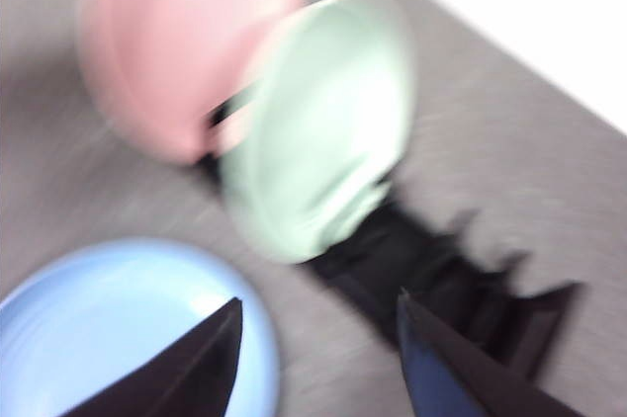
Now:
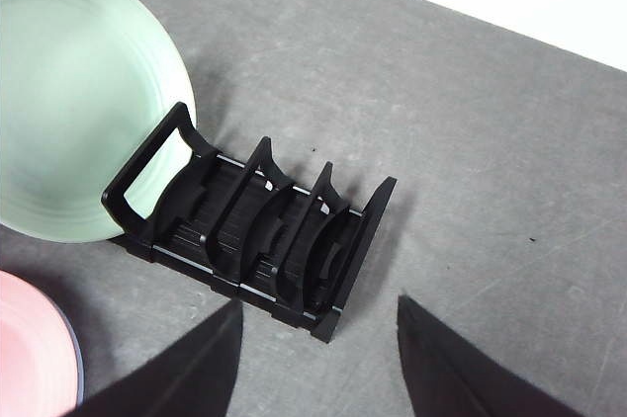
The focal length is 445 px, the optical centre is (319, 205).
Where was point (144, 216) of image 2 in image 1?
[337, 246]
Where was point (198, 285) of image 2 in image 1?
[364, 324]
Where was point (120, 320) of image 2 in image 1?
[293, 337]
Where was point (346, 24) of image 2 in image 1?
[516, 109]
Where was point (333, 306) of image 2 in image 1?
hidden
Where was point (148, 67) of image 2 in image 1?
[373, 110]
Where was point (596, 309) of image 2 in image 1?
out of view
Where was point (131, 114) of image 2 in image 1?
[344, 146]
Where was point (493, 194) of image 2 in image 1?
out of view
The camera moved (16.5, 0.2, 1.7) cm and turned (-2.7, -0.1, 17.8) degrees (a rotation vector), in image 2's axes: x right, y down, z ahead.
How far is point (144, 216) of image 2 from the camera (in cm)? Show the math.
In image 1: (337, 246)
Lens distortion: small
Corrected for the turn = (337, 246) rotated by (2.7, 0.1, -17.8) degrees = (346, 218)
Disparity in x = 346 - 144 = 202 px
Pixels from centre = 346 - 319 = 27 px
Depth = (focal length * move right - pixels from centre * move ahead) / disparity = (445 * 16.5 - 27 * 1.7) / 202 = (7342.5 - 45.9) / 202 = 7296.6 / 202 = 36.1 cm
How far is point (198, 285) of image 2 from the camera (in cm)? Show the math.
In image 1: (364, 324)
Lens distortion: small
Corrected for the turn = (364, 324) rotated by (2.7, 0.1, -17.8) degrees = (395, 283)
Disparity in x = 395 - 198 = 197 px
Pixels from centre = 395 - 319 = 76 px
Depth = (focal length * move right - pixels from centre * move ahead) / disparity = (445 * 16.5 - 76 * 1.7) / 197 = (7342.5 - 129.2) / 197 = 7213.3 / 197 = 36.6 cm
